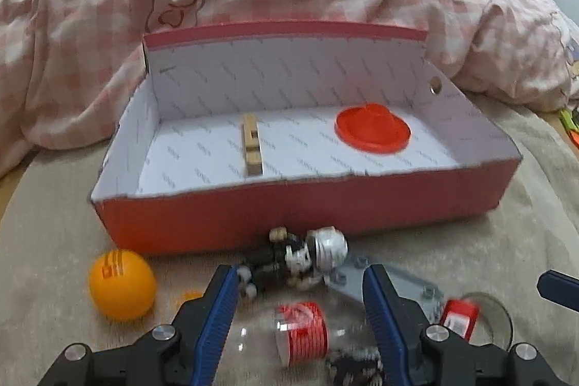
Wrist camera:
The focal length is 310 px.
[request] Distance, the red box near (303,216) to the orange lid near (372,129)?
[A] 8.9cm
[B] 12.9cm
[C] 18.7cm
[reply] B
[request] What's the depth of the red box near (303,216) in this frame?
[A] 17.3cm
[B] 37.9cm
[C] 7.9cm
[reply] A
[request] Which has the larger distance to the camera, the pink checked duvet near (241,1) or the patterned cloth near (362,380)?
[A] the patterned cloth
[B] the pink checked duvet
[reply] B
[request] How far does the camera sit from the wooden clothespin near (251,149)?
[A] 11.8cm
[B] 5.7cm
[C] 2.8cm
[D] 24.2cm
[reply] D
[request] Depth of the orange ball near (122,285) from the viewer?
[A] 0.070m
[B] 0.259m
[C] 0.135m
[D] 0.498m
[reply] C
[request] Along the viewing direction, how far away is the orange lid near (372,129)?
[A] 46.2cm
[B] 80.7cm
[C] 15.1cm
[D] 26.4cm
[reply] D
